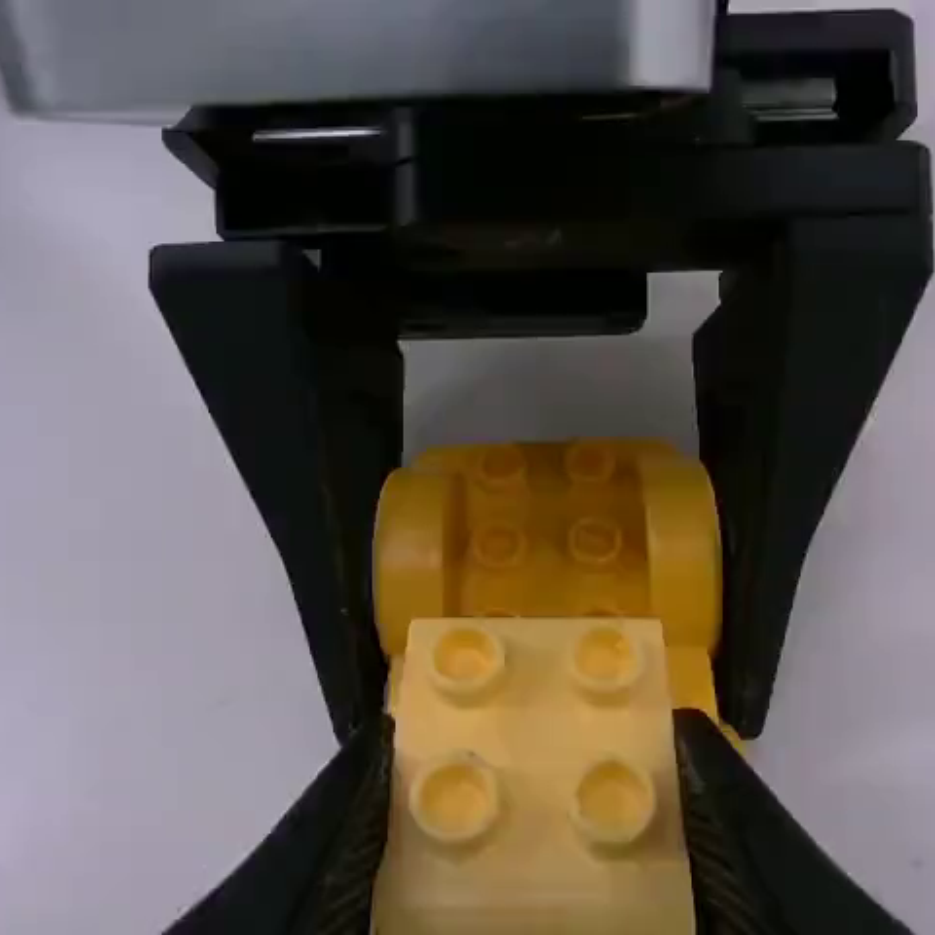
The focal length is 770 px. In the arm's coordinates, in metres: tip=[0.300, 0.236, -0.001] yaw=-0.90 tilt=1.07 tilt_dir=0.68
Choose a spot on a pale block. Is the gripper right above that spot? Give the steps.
Pale block: at (532, 748)
Where the gripper would land: (543, 756)
Error right in the picture ≈ 0.000 m
Error up in the picture ≈ -0.002 m
Picture right, in the arm's axes = (cos(yaw), sin(yaw)) = (cos(-0.90), sin(-0.90)) = (0.622, -0.783)
Picture up, in the arm's axes = (-sin(yaw), cos(yaw)) = (0.783, 0.622)
Move = error right · picture right + error up · picture up = 0.000 · (0.622, -0.783) + (-0.002) · (0.783, 0.622) = (-0.002, -0.001) m
Goal = tip + move = (0.300, 0.236) + (-0.002, -0.001) = (0.298, 0.235) m
Length of the move = √((-0.002)² + (-0.001)²) = 0.002 m
Lined up (within 0.02 m)? 0.002 < 0.02, so yes
